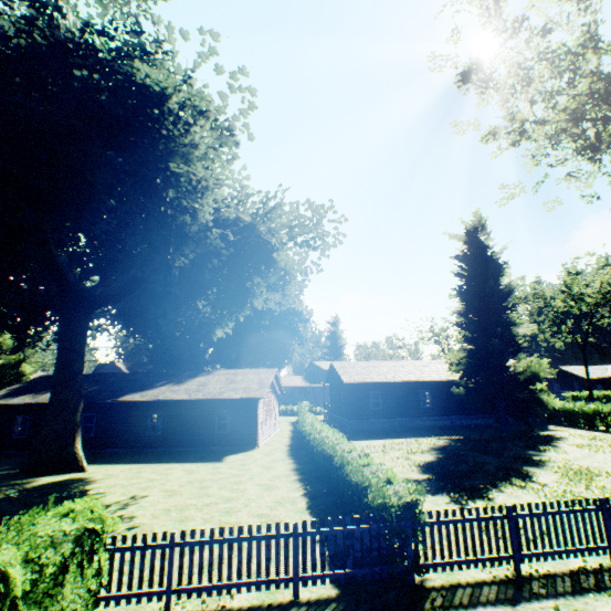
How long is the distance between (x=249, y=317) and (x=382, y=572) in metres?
35.6

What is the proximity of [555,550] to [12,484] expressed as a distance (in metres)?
22.3

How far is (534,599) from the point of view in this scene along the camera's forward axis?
7.08 m

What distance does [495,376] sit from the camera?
31437 millimetres

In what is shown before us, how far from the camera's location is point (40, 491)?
16.5 metres

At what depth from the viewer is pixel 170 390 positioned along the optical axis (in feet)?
89.8

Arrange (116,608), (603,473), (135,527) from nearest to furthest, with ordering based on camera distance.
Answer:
1. (116,608)
2. (135,527)
3. (603,473)

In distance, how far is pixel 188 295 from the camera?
74.5 feet

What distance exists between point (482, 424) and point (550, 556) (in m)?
30.6

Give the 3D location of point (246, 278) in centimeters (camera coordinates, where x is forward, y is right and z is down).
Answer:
(2470, -401, -187)

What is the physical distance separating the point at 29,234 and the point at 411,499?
2322cm

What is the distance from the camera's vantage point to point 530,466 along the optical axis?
58.1 ft

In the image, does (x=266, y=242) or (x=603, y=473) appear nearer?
(x=603, y=473)

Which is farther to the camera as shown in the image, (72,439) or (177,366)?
(177,366)

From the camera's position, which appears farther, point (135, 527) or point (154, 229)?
point (154, 229)

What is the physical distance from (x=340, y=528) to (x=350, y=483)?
3228 mm

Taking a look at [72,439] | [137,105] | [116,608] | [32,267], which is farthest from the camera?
[32,267]

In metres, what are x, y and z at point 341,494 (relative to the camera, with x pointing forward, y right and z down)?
(12.59, 1.31, 6.59)

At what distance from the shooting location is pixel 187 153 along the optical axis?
57.0 ft

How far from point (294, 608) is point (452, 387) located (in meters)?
31.1

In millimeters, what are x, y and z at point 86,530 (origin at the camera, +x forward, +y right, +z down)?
(6795, -3989, 4118)

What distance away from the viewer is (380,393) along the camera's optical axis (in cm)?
3371

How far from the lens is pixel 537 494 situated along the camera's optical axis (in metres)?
13.4
